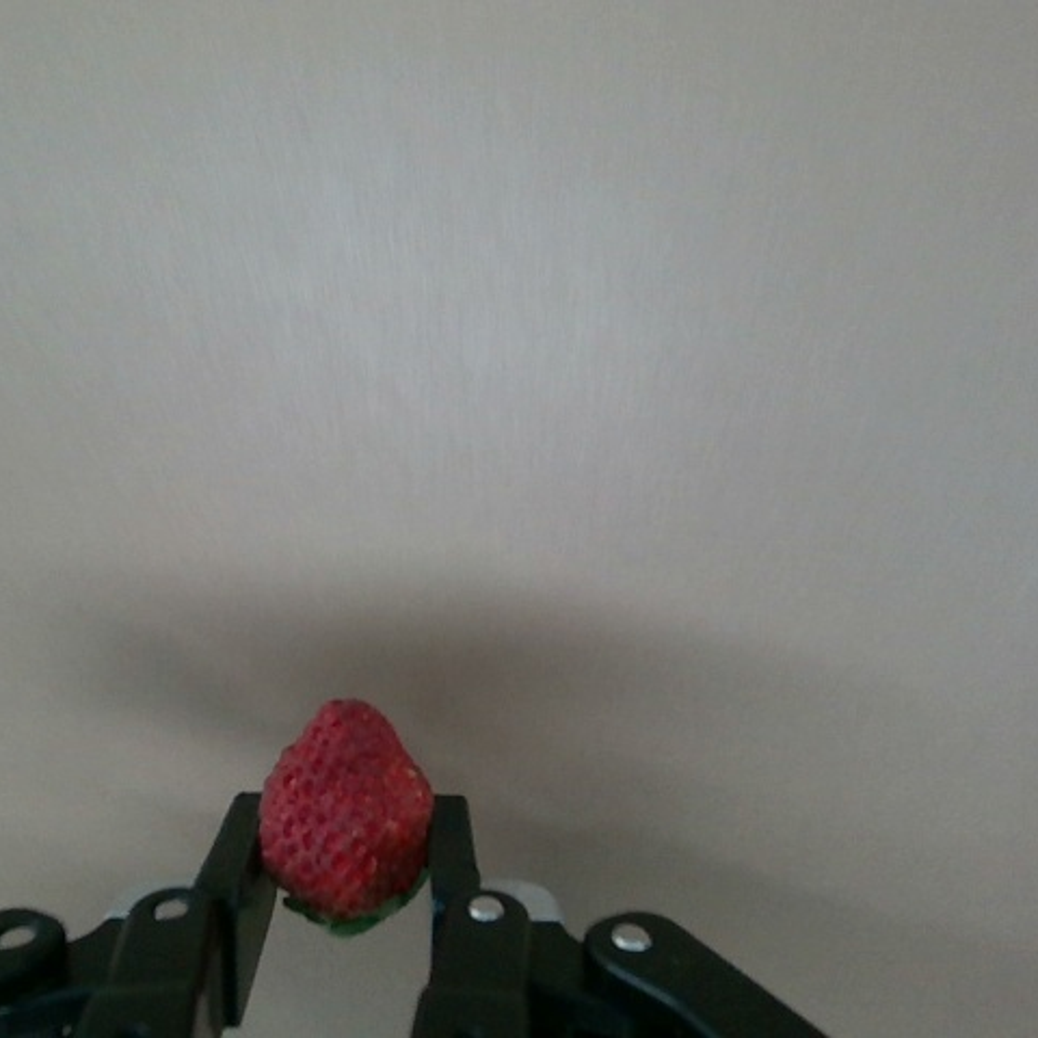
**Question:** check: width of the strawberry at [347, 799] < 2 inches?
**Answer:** Yes.

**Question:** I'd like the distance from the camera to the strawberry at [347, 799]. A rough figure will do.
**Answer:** 5 inches.

